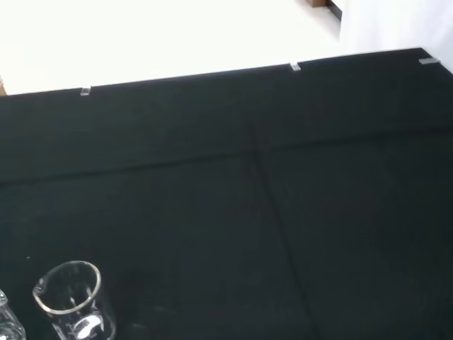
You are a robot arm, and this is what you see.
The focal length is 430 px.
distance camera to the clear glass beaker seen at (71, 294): 507 millimetres
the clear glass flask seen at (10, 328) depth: 535 millimetres
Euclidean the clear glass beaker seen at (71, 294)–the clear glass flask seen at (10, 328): 102 millimetres
